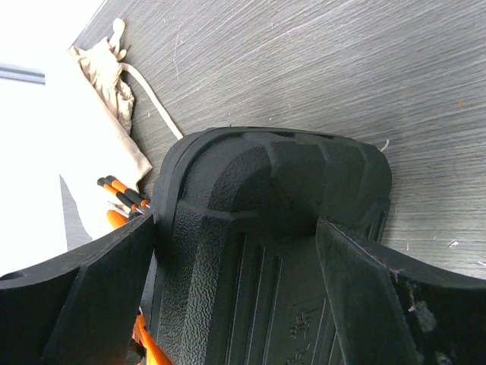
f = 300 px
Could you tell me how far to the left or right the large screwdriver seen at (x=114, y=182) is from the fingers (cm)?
left: 18.9 centimetres
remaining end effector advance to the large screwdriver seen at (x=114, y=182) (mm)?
214 millimetres
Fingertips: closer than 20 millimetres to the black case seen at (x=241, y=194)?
no
